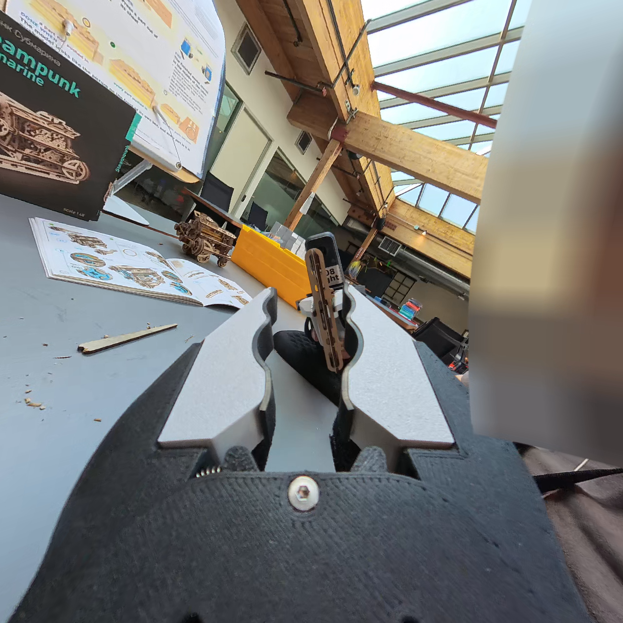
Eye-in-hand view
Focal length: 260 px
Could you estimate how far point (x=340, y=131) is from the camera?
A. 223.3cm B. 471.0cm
B. 471.0cm
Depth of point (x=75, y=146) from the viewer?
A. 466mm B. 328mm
B. 328mm
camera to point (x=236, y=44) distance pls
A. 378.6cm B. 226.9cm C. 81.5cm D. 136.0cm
A. 378.6cm
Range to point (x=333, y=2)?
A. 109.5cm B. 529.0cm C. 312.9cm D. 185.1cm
C. 312.9cm
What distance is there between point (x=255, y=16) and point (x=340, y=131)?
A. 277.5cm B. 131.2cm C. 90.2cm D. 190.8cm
D. 190.8cm
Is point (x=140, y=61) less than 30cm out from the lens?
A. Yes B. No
B. No
